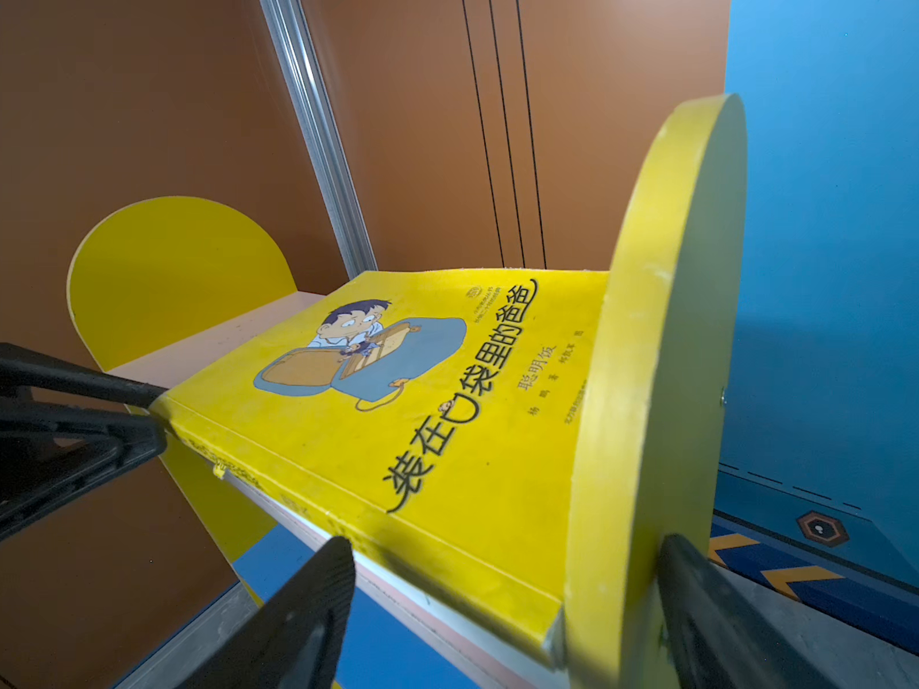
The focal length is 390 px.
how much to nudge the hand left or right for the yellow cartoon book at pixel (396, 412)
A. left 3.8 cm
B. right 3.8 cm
A
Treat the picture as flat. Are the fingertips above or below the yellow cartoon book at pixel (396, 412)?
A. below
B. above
A
